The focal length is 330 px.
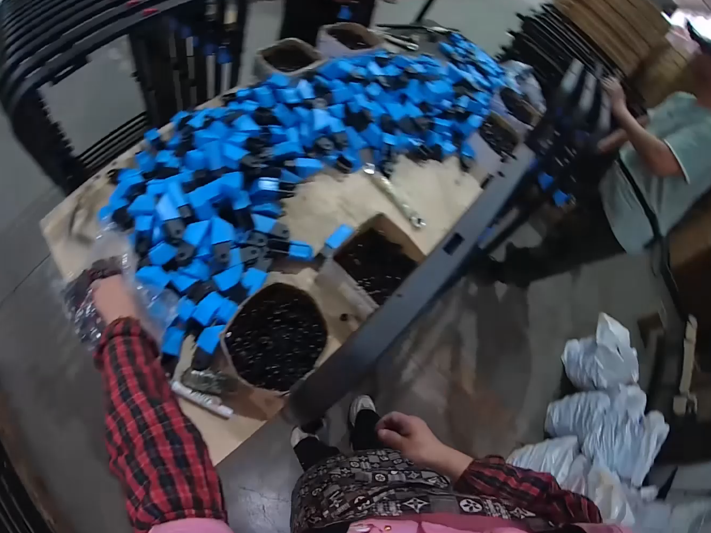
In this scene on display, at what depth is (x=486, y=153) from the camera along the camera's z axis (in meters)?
0.737

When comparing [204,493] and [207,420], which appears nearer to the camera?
[204,493]

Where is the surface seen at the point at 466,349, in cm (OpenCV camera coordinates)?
(52.3, 37.9, 143.7)

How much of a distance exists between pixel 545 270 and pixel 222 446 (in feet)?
5.555

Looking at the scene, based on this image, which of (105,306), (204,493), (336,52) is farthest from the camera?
(336,52)

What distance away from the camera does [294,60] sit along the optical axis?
693mm

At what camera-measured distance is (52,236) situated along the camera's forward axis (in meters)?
0.447

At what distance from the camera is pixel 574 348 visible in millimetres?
1577

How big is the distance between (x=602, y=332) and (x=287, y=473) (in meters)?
1.677

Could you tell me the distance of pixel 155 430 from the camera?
0.806 feet

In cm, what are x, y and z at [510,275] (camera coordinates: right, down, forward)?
(80.3, 4.4, 156.1)

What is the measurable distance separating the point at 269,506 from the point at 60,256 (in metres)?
1.177

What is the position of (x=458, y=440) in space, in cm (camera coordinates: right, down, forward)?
(51.8, 82.0, 136.6)

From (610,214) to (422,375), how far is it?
996 mm

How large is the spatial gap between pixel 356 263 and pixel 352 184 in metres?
0.176

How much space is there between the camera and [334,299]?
0.575 metres

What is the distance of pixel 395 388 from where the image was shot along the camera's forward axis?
51.01 inches

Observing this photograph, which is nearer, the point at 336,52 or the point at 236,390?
the point at 236,390

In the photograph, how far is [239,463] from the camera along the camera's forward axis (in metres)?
1.190

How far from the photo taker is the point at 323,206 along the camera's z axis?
0.632 metres

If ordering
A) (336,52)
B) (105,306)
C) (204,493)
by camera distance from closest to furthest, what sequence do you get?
(204,493)
(105,306)
(336,52)

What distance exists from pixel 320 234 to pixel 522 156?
382 millimetres
